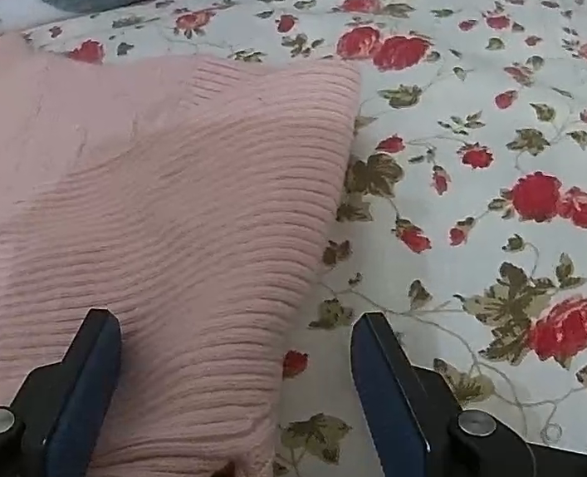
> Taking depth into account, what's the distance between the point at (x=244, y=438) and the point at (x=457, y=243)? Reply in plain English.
The point at (x=244, y=438) and the point at (x=457, y=243) sit about 81 mm from each other.
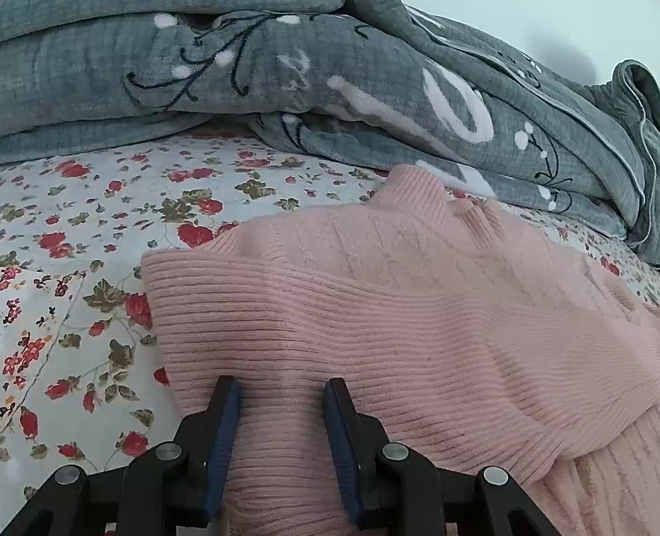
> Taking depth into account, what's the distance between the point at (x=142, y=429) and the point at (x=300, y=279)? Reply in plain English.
The point at (x=142, y=429) and the point at (x=300, y=279) sit about 85 mm from each other.
